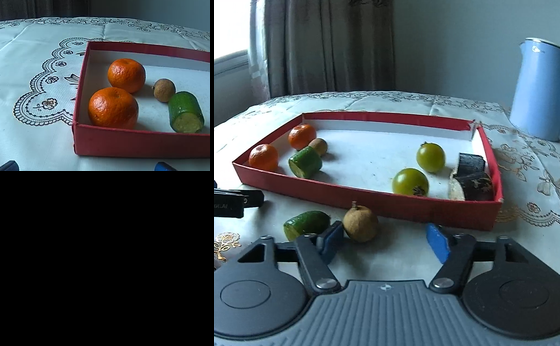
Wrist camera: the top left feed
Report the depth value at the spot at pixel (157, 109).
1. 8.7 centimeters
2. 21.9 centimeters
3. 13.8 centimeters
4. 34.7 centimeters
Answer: 2.
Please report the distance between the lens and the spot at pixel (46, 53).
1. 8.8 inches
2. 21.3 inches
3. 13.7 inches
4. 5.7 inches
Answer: 3.
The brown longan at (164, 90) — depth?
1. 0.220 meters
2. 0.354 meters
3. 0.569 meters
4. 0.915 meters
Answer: 1.
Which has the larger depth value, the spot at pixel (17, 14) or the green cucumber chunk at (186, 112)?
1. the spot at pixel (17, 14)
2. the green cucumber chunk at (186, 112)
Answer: 1.
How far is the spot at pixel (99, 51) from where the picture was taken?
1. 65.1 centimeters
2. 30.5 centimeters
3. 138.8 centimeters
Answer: 2.
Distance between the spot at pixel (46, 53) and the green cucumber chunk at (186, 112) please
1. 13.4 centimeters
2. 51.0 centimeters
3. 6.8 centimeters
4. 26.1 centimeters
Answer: 4.
